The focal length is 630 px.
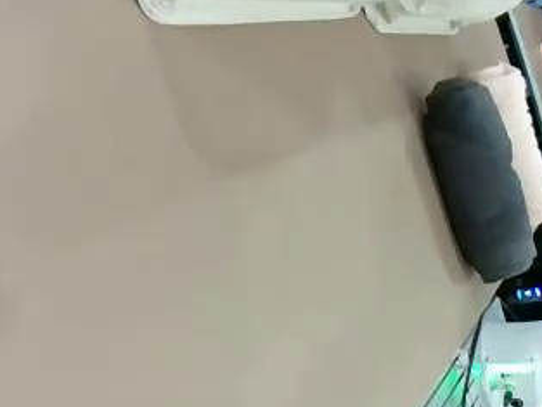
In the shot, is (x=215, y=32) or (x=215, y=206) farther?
(x=215, y=32)

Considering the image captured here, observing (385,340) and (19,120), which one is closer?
(19,120)

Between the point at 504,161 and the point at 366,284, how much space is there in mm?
237

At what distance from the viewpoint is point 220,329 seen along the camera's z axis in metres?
0.33

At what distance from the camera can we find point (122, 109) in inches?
12.19

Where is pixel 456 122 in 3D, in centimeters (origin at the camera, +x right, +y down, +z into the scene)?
(18.0, -8.2, 59.5)

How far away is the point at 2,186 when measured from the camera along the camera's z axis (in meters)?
0.24

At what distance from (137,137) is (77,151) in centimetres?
4.1

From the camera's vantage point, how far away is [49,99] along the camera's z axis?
0.898 feet

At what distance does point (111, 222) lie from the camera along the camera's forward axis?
28.7cm

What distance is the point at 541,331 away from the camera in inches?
37.39

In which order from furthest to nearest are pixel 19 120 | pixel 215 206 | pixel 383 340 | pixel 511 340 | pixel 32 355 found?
pixel 511 340, pixel 383 340, pixel 215 206, pixel 19 120, pixel 32 355

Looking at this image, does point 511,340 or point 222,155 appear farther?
point 511,340

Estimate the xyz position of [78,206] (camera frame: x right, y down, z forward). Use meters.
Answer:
(-0.086, 0.000, 0.274)

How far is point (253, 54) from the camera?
1.365ft

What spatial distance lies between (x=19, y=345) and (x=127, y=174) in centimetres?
10.2

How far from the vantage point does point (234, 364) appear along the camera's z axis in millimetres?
325

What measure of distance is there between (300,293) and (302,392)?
6.2 centimetres

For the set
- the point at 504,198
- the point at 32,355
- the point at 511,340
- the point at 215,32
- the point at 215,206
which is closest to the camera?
the point at 32,355

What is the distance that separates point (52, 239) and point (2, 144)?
46 millimetres

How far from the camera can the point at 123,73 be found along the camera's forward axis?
315 millimetres

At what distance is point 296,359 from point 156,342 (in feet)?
0.37

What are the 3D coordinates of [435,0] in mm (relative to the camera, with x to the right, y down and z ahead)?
(152, -198, 569)
